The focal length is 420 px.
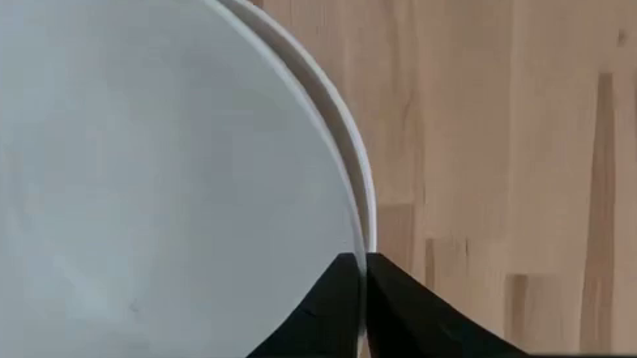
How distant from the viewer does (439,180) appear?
242 mm

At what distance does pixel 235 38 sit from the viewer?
11.4 centimetres

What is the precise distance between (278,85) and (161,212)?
0.184 feet

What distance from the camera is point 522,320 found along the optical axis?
0.809 feet

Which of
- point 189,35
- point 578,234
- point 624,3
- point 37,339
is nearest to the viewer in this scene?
point 189,35

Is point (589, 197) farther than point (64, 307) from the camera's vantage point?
Yes

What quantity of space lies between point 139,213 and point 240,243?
3.5cm

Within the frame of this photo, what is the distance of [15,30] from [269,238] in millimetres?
88

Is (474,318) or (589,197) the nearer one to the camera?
(589,197)

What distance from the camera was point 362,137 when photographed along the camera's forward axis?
24.4cm

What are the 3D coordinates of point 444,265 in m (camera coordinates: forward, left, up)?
(0.249, -0.075, -0.052)

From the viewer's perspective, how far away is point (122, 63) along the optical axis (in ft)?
0.395

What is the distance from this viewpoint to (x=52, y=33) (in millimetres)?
115

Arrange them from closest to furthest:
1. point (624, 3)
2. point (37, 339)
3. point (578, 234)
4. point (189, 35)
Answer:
point (189, 35) → point (37, 339) → point (624, 3) → point (578, 234)

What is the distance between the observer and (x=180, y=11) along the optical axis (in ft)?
0.366

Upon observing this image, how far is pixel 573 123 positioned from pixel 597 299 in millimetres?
103

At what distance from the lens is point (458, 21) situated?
22.7 cm

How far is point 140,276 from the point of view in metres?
0.139

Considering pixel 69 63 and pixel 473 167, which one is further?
pixel 473 167

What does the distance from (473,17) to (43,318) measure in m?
0.234

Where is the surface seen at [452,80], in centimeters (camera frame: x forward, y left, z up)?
(23.2, -7.3, 5.3)

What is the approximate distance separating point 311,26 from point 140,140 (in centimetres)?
14.1

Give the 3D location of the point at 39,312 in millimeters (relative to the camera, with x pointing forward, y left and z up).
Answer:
(140, 93, -45)
